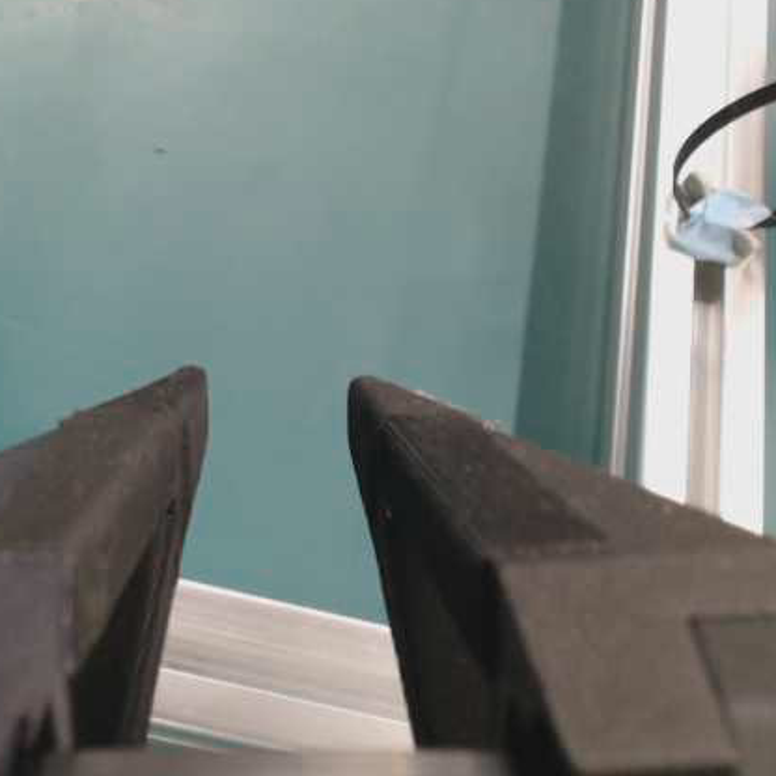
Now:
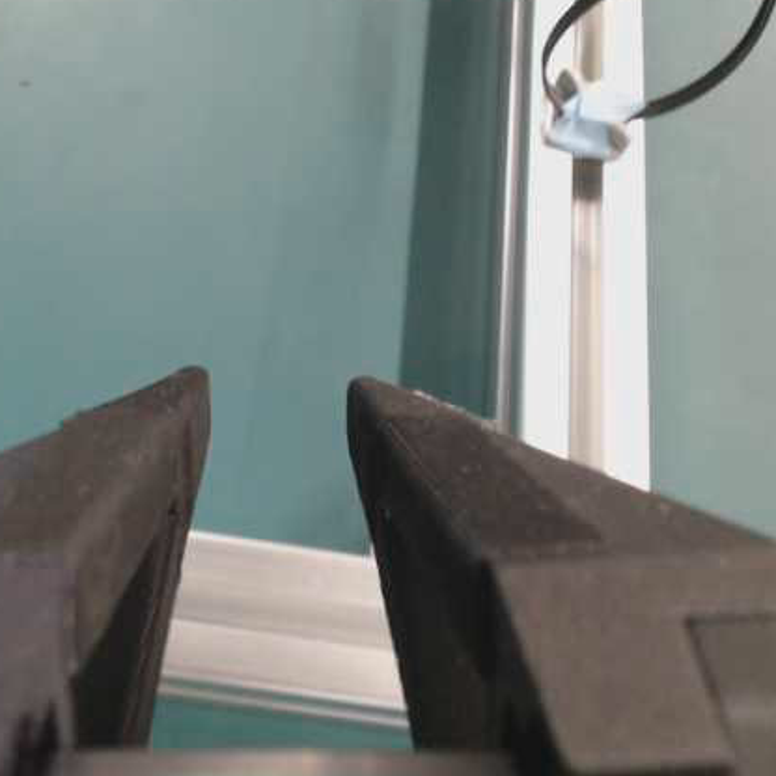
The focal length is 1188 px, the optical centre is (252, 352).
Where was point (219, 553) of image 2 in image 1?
[332, 629]
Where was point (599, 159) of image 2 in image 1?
[722, 263]
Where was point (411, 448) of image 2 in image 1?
on the gripper
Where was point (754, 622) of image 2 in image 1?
on the gripper
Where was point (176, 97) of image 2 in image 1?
[302, 172]
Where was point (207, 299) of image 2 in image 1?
[323, 373]
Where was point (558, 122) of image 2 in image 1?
[683, 225]
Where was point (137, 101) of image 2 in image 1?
[264, 173]
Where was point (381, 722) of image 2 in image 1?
out of view
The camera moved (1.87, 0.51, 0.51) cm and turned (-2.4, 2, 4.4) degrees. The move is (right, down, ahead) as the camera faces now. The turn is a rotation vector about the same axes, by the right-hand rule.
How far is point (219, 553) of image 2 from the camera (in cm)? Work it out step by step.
Same point in image 1: (332, 629)
Lens distortion: small
Without the rotation = (332, 629) rotated by (2.4, -2, -4.4) degrees = (309, 571)
Shift in x = 309 - 219 = 90 px
Pixels from centre = 309 - 252 = 57 px
Depth = (focal length × move right - pixels from centre × move ahead) / shift = (1188 × 1.87 - 57 × 0.51) / 90 = (2221.56 - 29.07) / 90 = 2192.49 / 90 = 24.4 cm
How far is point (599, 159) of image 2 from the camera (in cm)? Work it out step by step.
Same point in image 1: (722, 263)
Lens distortion: small
Without the rotation = (722, 263) rotated by (2.4, -2, -4.4) degrees = (667, 180)
Shift in x = 667 - 599 = 68 px
Pixels from centre = 667 - 252 = 415 px
Depth = (focal length × move right - pixels from centre × move ahead) / shift = (1188 × 1.87 - 415 × 0.51) / 68 = (2221.56 - 211.65) / 68 = 2009.91 / 68 = 29.6 cm
